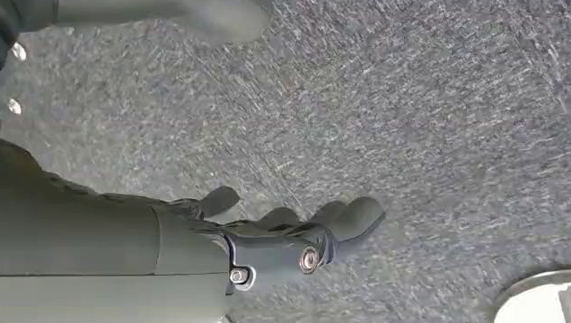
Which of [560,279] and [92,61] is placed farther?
[92,61]

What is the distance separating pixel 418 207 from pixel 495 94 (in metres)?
0.260

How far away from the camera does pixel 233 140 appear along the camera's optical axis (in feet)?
2.817

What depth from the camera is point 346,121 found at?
2.408 feet

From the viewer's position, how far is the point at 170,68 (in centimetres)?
82.4

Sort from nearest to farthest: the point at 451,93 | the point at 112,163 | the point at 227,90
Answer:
the point at 451,93
the point at 227,90
the point at 112,163

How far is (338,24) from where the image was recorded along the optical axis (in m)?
0.647

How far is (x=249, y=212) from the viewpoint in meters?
0.958

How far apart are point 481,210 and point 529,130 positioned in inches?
6.88

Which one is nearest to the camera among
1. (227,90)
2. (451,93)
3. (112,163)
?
(451,93)

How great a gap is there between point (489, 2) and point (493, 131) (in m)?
0.206

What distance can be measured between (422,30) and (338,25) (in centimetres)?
13.3

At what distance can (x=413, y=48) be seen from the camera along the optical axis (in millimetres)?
622

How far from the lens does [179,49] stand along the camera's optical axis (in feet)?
2.595

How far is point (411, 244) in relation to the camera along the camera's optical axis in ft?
2.697

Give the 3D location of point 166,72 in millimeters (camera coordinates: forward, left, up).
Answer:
(833, 259, 195)

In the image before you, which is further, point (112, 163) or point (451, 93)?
point (112, 163)

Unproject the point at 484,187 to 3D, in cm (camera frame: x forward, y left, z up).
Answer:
(69.7, -35.2, -4.5)

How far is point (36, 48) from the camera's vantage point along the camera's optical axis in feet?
3.142

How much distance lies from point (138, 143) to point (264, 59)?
0.445 m

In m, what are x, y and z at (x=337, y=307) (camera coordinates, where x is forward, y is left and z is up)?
(1.014, -0.133, -0.376)

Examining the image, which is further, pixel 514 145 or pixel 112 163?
pixel 112 163

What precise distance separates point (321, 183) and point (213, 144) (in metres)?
0.264
